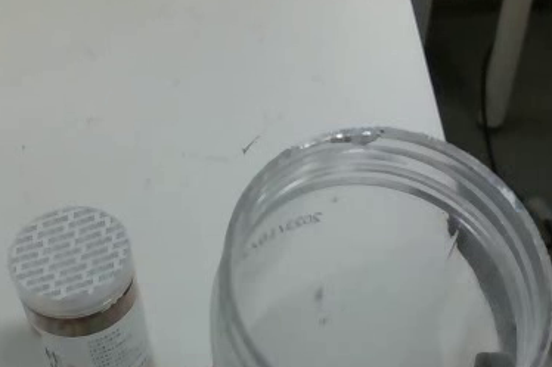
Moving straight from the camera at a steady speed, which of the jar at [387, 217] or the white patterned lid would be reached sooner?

The jar

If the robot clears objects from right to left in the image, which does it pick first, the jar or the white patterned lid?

The jar

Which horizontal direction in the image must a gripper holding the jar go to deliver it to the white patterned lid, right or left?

Left

